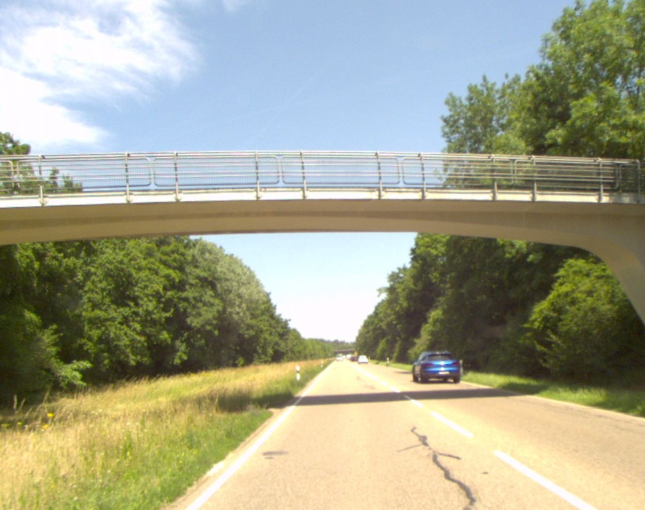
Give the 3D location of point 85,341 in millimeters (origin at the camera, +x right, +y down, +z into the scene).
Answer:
(-14044, 5267, 33610)

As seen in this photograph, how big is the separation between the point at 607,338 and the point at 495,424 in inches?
481

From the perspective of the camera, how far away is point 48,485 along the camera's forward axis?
684 centimetres

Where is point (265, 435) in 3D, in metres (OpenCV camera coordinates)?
(-1.20, 3.81, 11.41)

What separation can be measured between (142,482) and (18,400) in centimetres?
2471

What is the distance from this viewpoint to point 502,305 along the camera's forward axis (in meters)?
39.9

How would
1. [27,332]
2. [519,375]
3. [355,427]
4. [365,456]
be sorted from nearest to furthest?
[365,456], [355,427], [27,332], [519,375]

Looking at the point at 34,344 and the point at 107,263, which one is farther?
the point at 107,263

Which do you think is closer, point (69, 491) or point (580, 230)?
point (69, 491)

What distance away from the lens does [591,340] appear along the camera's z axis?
22020 mm

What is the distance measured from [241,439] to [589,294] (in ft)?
63.5

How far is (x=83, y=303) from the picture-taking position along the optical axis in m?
39.0

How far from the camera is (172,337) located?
162 ft

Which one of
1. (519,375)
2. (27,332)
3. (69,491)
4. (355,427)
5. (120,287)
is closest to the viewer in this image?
(69,491)

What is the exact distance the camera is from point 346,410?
52.3 feet

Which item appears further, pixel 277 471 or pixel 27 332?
pixel 27 332

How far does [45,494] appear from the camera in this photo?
642 centimetres

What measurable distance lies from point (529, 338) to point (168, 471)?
2250cm

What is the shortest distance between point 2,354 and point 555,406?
2638 centimetres

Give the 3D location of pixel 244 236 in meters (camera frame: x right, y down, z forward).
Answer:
(-2.51, -0.51, 18.92)

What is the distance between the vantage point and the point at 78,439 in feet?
29.1

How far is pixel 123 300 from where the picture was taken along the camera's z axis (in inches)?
1656

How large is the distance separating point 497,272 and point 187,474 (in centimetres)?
3632
